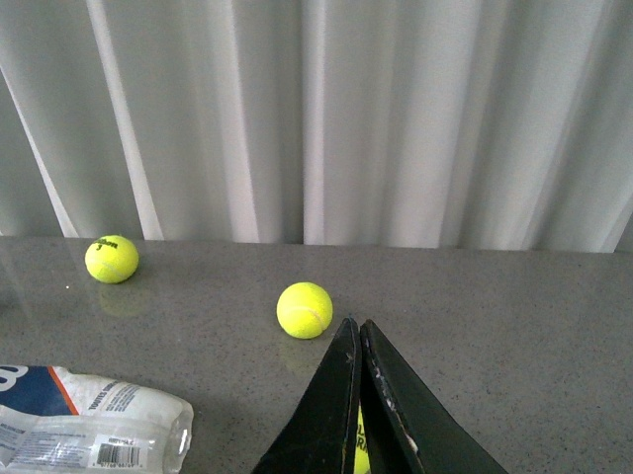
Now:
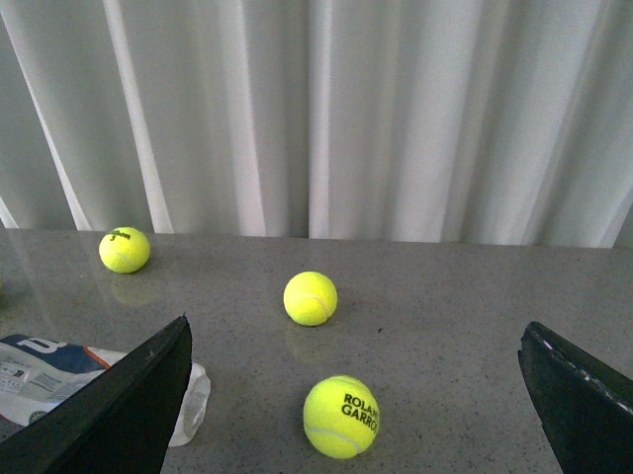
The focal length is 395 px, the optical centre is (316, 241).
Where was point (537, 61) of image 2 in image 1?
[538, 62]
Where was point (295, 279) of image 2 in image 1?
[289, 291]
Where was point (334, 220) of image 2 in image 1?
[330, 225]
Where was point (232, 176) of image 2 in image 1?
[224, 181]
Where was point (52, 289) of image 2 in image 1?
[36, 301]
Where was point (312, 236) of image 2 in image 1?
[306, 242]
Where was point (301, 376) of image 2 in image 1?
[295, 394]
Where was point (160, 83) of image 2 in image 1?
[148, 85]
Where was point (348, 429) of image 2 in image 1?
hidden
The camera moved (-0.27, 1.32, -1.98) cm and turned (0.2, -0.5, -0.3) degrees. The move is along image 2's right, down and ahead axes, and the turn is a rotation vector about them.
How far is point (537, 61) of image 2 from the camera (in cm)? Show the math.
Match in image 1: (538, 62)
Lens distortion: small
With the camera's turn undone = (538, 62) rotated by (-0.2, 0.5, 0.3) degrees = (543, 64)
Disparity in x = 543 - 537 = 6 px, too small to triangulate
Estimated depth ≈ 55.2 cm
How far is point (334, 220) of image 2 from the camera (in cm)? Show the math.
Match in image 1: (330, 225)
Lens distortion: small
With the camera's turn undone = (330, 225) rotated by (-0.2, 0.5, 0.3) degrees = (334, 226)
Disparity in y = 226 - 220 = 6 px, too small to triangulate
Estimated depth ≈ 68.9 cm
